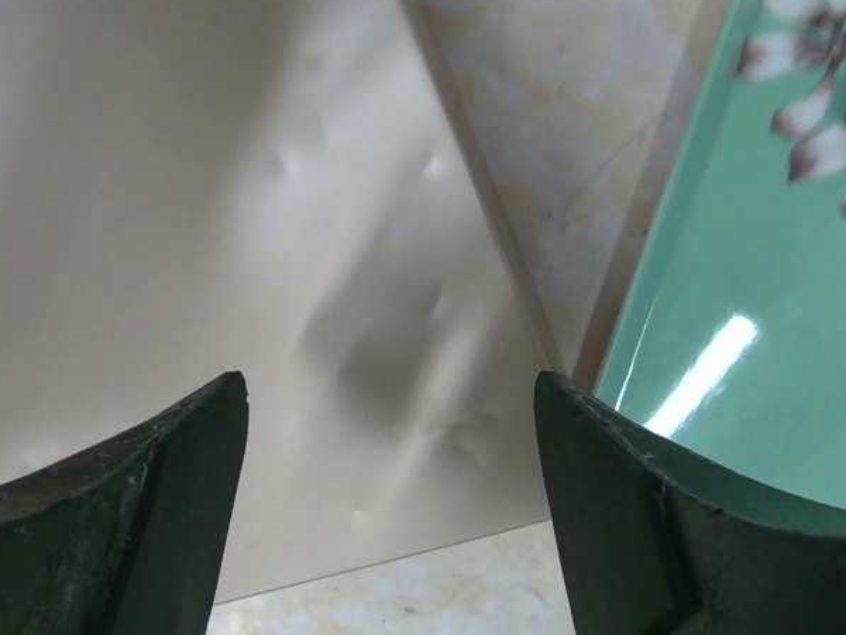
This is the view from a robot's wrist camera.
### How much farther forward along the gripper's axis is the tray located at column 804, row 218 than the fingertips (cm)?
About 6.8 centimetres

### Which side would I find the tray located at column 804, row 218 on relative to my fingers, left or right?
Right

